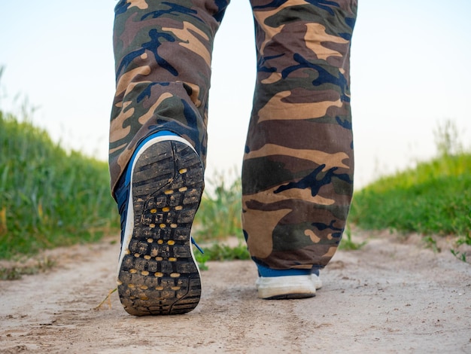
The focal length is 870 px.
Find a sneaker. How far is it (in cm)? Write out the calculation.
Location: (159, 228)
Edge pixels: (155, 314), (165, 132)
Apparent size = √((165 - 155)² + (314 - 132)²) = 182 px
True size ≈ 25.0 cm
Distance from the camera = focal length · true size / apparent size = 870 · 25.0 / 182 = 119.5 cm
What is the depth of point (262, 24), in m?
1.433
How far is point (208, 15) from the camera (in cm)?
131.5
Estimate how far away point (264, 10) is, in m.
1.421
